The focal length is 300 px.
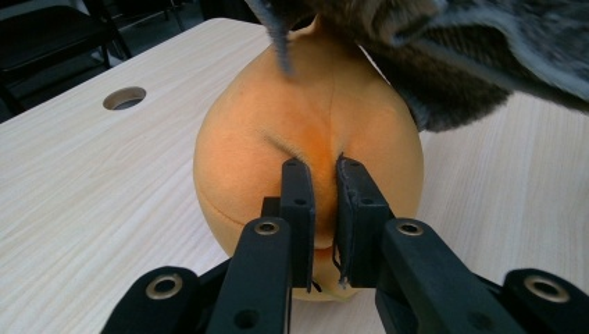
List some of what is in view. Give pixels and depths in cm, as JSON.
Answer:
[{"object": "orange ball", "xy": [306, 132], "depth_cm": 10.9}]

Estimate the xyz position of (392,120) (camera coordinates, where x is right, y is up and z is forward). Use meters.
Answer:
(0.039, 0.019, 0.119)

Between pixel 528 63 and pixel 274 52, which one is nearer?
pixel 528 63

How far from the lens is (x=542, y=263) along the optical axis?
19.7cm

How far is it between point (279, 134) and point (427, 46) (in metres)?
0.06

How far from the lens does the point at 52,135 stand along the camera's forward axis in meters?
0.32

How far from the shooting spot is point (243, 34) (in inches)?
18.54

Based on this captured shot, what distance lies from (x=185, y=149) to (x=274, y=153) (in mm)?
206

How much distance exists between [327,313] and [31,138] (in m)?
0.35

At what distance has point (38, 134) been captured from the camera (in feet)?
1.05

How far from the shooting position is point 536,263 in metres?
0.20

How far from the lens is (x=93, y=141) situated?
1.006ft

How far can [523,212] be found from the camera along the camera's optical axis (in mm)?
224

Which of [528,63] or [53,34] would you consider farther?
[53,34]

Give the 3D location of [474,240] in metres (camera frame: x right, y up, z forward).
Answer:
(0.126, -0.051, 0.211)

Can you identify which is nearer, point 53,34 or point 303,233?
point 303,233

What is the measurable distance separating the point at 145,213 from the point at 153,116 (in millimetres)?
136

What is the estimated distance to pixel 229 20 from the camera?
0.51 metres
